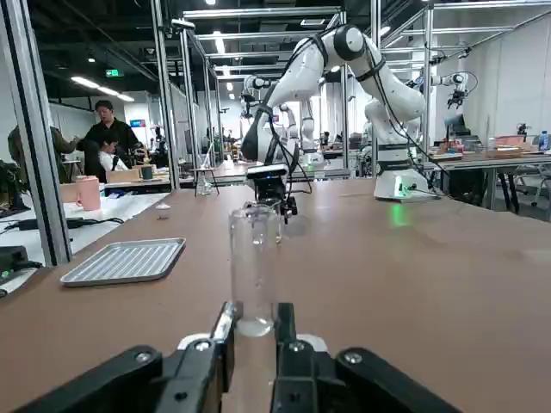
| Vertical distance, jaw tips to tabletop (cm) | 16.0 |
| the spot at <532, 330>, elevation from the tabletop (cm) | 0.0 |
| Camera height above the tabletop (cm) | 24.1 |
